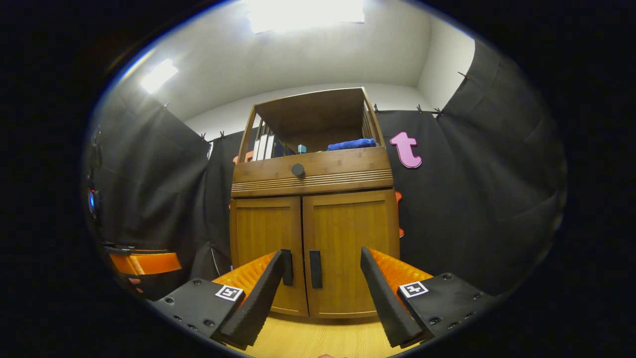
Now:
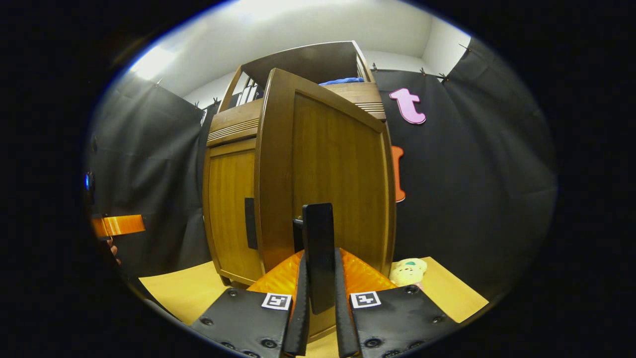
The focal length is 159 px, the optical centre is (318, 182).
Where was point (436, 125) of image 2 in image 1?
[430, 165]
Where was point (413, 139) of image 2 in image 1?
[410, 182]
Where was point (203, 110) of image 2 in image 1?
[210, 143]
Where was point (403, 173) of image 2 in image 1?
[401, 214]
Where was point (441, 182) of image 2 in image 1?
[435, 217]
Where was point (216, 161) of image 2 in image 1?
[243, 212]
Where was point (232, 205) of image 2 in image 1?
[263, 252]
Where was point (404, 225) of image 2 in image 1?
[403, 257]
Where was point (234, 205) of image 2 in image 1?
[266, 253]
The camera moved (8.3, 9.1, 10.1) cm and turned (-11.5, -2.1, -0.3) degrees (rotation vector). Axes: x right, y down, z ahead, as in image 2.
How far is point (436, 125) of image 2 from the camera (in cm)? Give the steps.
Same point in image 1: (430, 165)
Lens distortion: too large to triangulate
Depth ~ 66.1 cm
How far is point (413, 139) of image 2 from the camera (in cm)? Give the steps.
Same point in image 1: (410, 182)
Lens distortion: too large to triangulate
Depth ~ 69.6 cm
